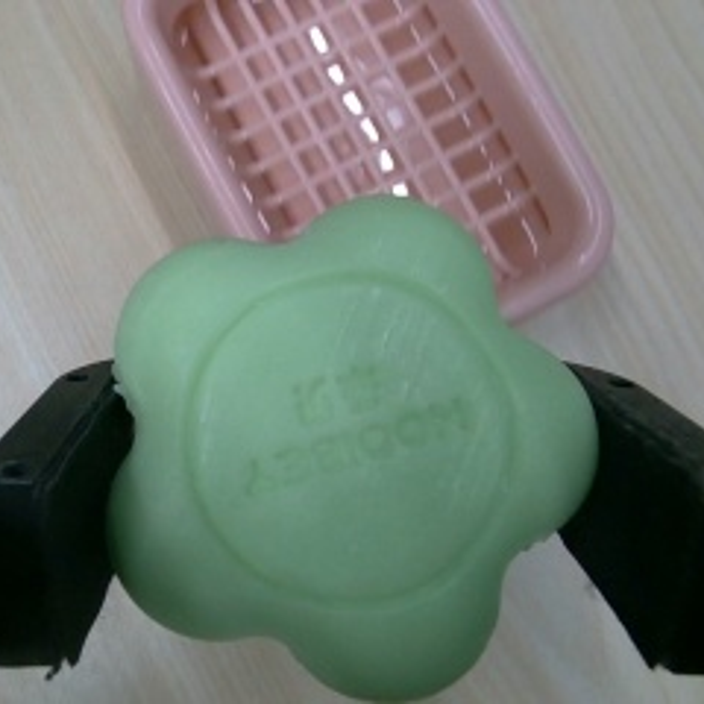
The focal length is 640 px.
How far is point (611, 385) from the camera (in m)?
0.087
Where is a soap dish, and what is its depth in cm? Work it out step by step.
Location: (338, 101)
Endpoints: (189, 159), (585, 159)
Size in pixels = 585 - 189 = 396 px
True size ~ 9.5 cm
Distance from the camera = focal length * true size / size in pixels = 640 * 9.5 / 396 = 15.4 cm
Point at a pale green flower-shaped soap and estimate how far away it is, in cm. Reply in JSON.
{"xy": [365, 456], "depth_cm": 7.0}
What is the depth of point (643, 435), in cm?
7.6
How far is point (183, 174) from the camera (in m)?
0.183
